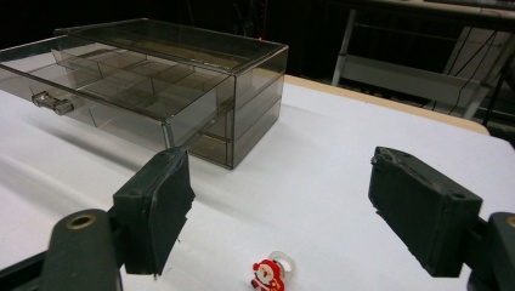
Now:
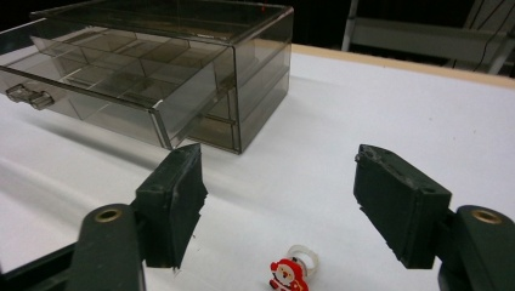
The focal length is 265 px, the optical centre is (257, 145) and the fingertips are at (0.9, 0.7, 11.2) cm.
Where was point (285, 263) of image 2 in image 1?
[266, 263]
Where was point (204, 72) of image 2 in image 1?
[209, 94]
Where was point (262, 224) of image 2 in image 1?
[248, 232]
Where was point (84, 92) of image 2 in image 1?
[104, 103]
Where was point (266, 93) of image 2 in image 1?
[259, 117]
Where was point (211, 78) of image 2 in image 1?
[214, 100]
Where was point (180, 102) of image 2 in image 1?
[185, 119]
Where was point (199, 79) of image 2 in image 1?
[204, 100]
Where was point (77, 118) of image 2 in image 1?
[92, 125]
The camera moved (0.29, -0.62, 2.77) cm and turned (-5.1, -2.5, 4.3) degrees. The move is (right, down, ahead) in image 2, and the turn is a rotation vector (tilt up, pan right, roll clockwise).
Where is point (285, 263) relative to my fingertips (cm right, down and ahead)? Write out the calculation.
Match in image 1: (266, 263)
Lens distortion: small
Corrected for the turn = (266, 263) rotated by (5.1, 2.5, -4.3) degrees = (285, 235)
Parallax in y = 235 − 263 = -28 px
Pixels from centre = 235 − 145 = 90 px
Depth = (focal length × move down − pixels from centre × move ahead) ÷ parallax = (265 × (-0.62) − 90 × 2.77) ÷ (-28) = (-164.3 − 249.3) ÷ (-28) = -413.6 ÷ (-28) = 14.8 cm
Right of the camera = (x − centre x) × depth ÷ focal length = (285 − 257) × 14.8 ÷ 265 = 1.6 cm
Down from the camera = (y − centre y) × depth ÷ focal length = (263 − 145) × 14.8 ÷ 265 = 6.6 cm
Offset = (right, down, depth) − fingertips = (1.6, 6.6, 14.8) − (0.9, 0.7, 11.2) = (0.7, 5.9, 3.6) cm
Between the fingers? no
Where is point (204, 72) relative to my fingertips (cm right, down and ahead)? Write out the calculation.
Match in image 1: (209, 94)
Lens distortion: small
Corrected for the turn = (209, 94) rotated by (5.1, 2.5, -4.3) degrees = (215, 73)
Parallax in x = 215 − 204 = 11 px
Pixels from centre = 215 − 257 = -42 px
Depth = (focal length × move right − pixels from centre × move ahead) ÷ parallax = (265 × 0.29 − (-42) × 2.77) ÷ 11 = (76.85 − (-116.34)) ÷ 11 = 193.19 ÷ 11 = 17.6 cm
Right of the camera = (x − centre x) × depth ÷ focal length = (204 − 257) × 17.6 ÷ 265 = -3.5 cm
Down from the camera = (y − centre y) × depth ÷ focal length = (72 − 145) × 17.6 ÷ 265 = -4.8 cm
Offset = (right, down, depth) − fingertips = (-3.5, -4.8, 17.6) − (0.9, 0.7, 11.2) = (-4.4, -5.5, 6.4) cm
Between the fingers? no
